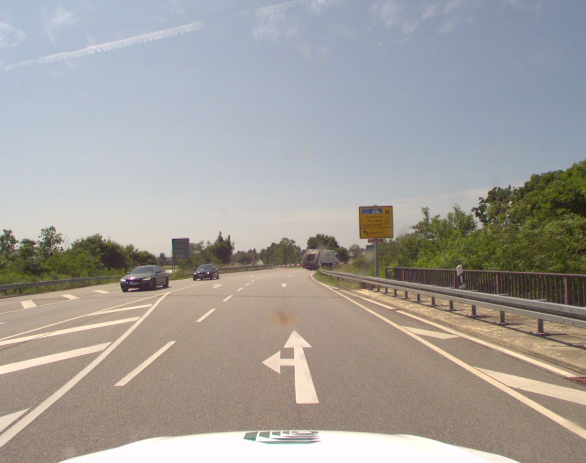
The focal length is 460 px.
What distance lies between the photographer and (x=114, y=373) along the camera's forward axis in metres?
6.02

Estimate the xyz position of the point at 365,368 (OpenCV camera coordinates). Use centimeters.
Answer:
(98, 189, 630)

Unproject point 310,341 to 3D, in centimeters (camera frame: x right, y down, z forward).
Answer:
(30, 202, 835)

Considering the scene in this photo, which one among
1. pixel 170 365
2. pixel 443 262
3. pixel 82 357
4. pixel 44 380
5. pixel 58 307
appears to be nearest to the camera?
pixel 44 380

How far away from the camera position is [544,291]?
9865 millimetres

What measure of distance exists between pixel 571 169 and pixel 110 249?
58.4 metres

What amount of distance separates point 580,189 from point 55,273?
4301cm

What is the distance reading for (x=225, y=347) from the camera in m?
7.87

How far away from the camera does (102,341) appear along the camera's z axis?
27.8ft

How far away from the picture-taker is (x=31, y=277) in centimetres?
3540

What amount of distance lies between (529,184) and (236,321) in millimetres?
62624

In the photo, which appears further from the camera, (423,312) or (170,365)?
(423,312)

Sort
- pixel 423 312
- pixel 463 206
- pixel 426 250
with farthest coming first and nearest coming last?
pixel 463 206
pixel 426 250
pixel 423 312

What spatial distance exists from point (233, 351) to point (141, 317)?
5.63 metres

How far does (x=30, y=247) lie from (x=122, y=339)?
37.9 meters

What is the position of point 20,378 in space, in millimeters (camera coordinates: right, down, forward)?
(-3620, 1929, 5803)

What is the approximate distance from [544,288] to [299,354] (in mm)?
5876

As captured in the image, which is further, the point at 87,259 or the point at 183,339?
the point at 87,259

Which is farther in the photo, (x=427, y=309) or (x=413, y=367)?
(x=427, y=309)

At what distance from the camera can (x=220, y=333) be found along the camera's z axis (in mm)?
9364

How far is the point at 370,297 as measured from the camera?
18.0 m

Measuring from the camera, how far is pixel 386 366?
632 cm

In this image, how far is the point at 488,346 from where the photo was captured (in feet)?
25.7
